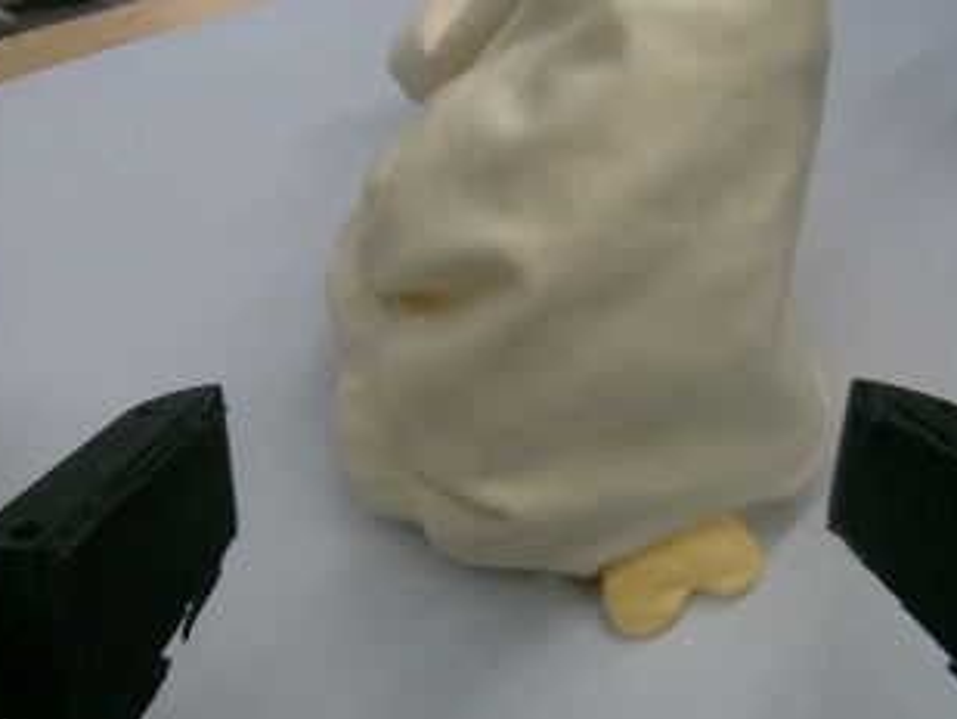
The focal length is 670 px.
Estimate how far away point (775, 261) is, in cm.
13.4
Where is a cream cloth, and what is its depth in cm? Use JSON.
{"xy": [583, 392], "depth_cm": 13.9}
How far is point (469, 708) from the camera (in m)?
0.17
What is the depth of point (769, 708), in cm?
16.6
